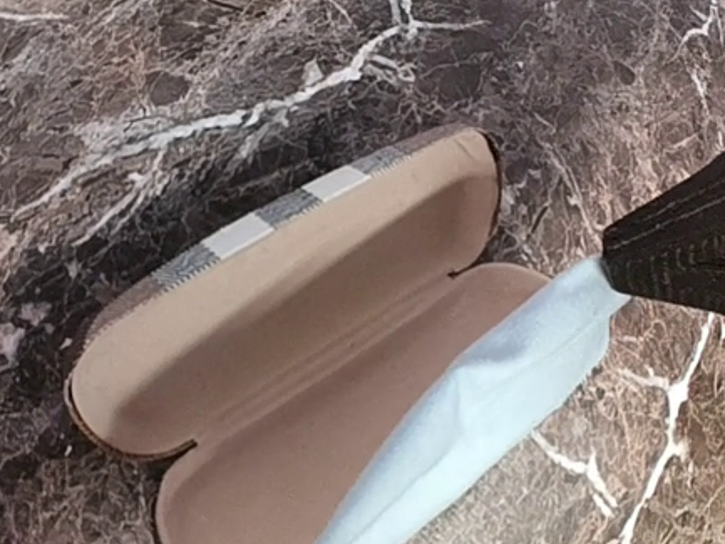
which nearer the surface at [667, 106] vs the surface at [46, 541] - The surface at [46, 541]
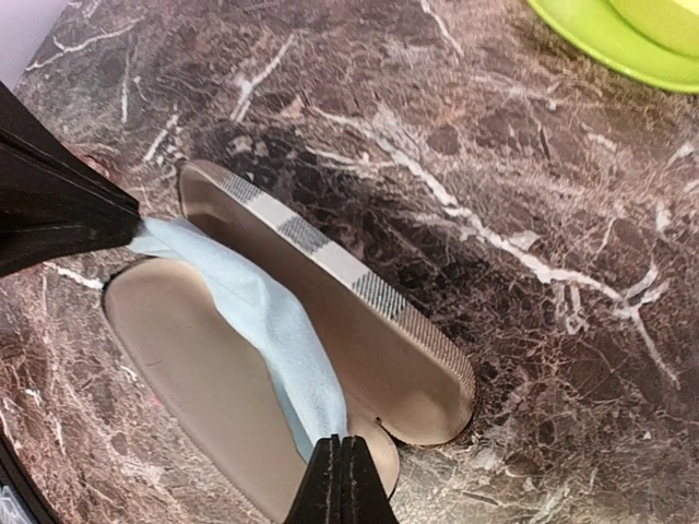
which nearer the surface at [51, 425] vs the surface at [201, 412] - The surface at [201, 412]
